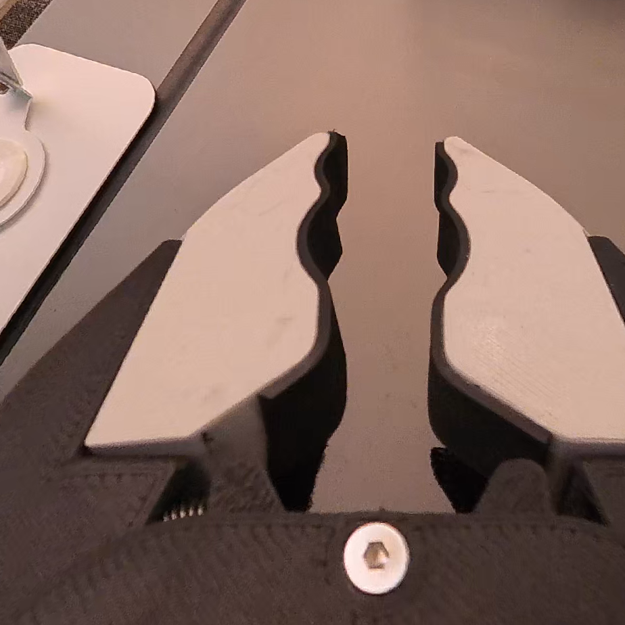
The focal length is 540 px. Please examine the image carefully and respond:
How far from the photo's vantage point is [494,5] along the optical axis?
1.067 feet

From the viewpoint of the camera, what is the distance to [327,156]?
4.44 inches

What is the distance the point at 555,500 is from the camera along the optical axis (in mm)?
69

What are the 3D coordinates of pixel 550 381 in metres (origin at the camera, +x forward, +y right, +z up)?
(0.070, 0.031, -0.008)

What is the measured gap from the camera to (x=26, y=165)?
15.70 inches

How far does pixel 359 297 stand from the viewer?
312 millimetres

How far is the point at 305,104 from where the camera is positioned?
1.158 feet

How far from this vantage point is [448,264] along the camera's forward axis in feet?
0.351

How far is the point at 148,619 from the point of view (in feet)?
0.185

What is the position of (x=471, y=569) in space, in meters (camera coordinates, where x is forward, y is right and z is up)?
(0.055, 0.015, -0.022)

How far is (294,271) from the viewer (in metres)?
0.089
